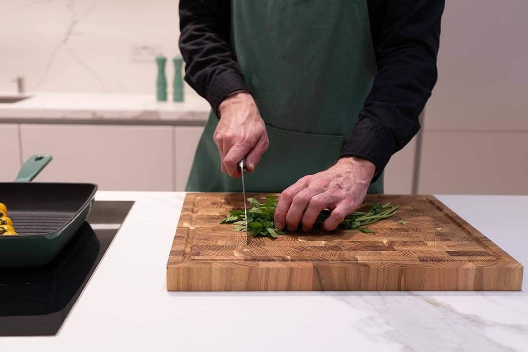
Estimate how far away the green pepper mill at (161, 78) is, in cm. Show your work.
Endpoints: (161, 55), (161, 101)
True size ≈ 22.0 cm
Size in pixels = 101 − 55 = 46 px
Focal length ≈ 550 px
Distance = focal length × true size ÷ size in pixels = 550 × 22.0 ÷ 46 = 263.0 cm
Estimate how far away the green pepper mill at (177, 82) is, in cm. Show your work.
Endpoints: (178, 56), (178, 102)
True size ≈ 21.8 cm
Size in pixels = 102 − 56 = 46 px
Distance = focal length × true size ÷ size in pixels = 550 × 21.8 ÷ 46 = 260.7 cm
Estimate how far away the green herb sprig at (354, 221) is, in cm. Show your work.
Endpoints: (221, 222), (397, 206)
True size ≈ 31.8 cm
Size in pixels = √((397 − 221)² + (222 − 206)²) = 177 px
Distance = focal length × true size ÷ size in pixels = 550 × 31.8 ÷ 177 = 98.8 cm
